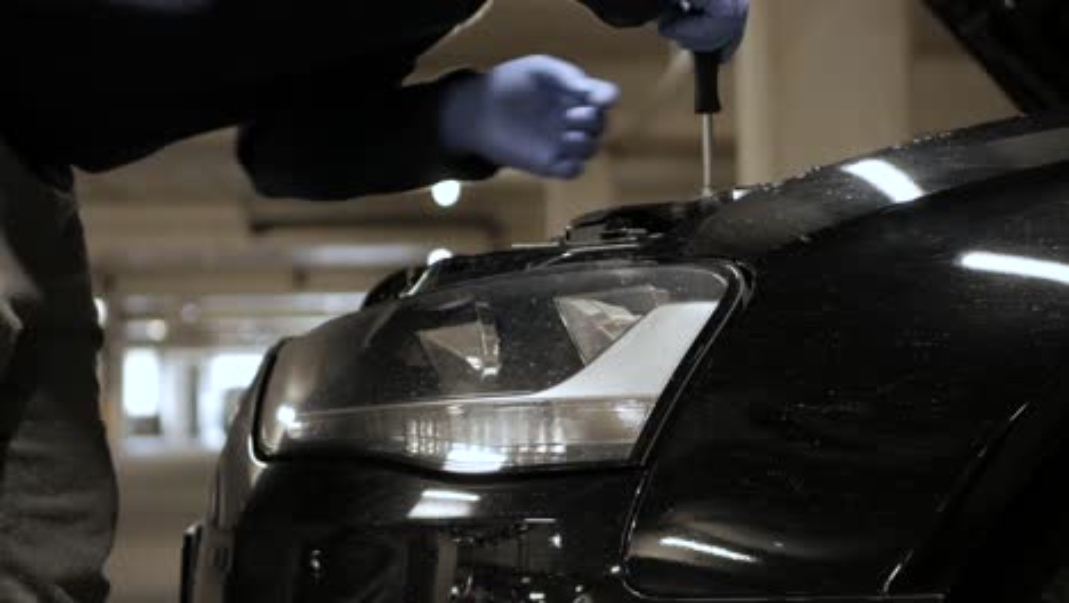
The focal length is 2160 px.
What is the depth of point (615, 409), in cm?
216.9
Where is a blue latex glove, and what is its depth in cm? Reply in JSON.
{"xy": [528, 117], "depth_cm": 230.4}
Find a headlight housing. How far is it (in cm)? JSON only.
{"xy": [492, 371], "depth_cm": 225.7}
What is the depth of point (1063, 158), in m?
2.235
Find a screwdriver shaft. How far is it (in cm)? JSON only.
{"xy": [706, 156], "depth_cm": 273.8}
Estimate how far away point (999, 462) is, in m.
2.041
